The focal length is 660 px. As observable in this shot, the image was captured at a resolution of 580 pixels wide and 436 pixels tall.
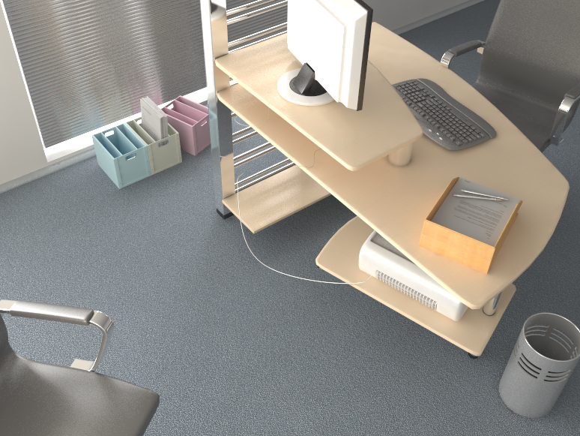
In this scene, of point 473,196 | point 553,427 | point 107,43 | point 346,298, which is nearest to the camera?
point 473,196

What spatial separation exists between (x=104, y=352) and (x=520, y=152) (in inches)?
64.1

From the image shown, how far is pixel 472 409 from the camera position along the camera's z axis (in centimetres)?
253

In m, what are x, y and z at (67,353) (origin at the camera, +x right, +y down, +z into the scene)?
(-0.89, 0.54, 2.67)

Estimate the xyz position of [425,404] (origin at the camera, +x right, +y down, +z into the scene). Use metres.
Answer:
(0.51, 0.71, 2.54)

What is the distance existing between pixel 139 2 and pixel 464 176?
192 centimetres

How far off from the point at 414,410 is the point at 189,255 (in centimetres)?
121

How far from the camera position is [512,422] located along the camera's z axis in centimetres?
249

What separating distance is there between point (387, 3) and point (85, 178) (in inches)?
90.6

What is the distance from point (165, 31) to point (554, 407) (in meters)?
2.58

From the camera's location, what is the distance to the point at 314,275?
9.83 ft

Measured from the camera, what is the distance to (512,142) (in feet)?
8.28

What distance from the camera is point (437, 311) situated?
2.48 m

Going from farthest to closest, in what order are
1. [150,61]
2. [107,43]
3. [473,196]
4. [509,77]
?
[150,61]
[107,43]
[509,77]
[473,196]

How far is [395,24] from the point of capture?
180 inches

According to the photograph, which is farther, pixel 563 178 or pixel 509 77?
pixel 509 77

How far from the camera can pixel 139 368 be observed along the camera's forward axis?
8.62 ft

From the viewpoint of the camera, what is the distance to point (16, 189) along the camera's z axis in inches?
133

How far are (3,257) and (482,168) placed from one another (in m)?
2.13

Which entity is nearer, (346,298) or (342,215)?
(346,298)

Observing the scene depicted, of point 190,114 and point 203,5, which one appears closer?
point 203,5

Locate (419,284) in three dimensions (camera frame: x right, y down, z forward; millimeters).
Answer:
(474, 245, 2446)

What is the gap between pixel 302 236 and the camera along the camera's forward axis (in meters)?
3.17
